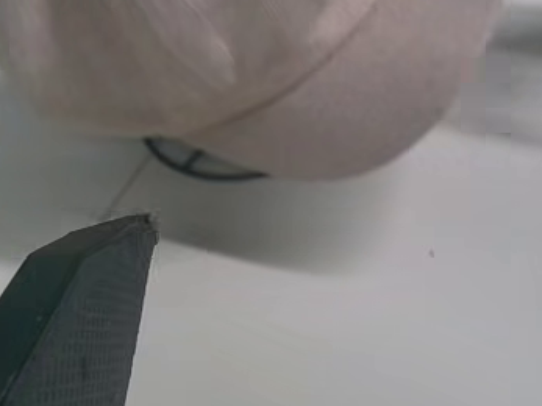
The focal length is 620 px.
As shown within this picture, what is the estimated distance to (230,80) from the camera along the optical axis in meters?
0.240

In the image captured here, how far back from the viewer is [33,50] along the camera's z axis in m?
0.243

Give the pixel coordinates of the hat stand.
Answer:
[197,158]

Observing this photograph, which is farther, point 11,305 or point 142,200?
point 142,200

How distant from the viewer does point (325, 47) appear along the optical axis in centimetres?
24.6

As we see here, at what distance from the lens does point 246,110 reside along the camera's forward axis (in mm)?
256

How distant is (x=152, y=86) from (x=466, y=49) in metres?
0.132

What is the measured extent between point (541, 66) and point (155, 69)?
292 millimetres

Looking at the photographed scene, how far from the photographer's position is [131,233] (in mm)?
92

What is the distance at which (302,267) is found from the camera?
0.309 metres

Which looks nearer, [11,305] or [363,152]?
[11,305]

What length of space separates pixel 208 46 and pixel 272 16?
0.027 metres

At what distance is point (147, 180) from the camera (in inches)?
14.15

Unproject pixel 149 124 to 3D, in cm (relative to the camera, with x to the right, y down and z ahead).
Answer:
(-4.9, -3.2, 25.4)

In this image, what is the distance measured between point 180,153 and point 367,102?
151mm

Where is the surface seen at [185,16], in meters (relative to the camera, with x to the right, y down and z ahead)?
(-0.031, -0.068, 0.225)

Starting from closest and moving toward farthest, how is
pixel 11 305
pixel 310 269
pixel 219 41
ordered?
1. pixel 11 305
2. pixel 219 41
3. pixel 310 269

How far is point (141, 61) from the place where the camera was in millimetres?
234
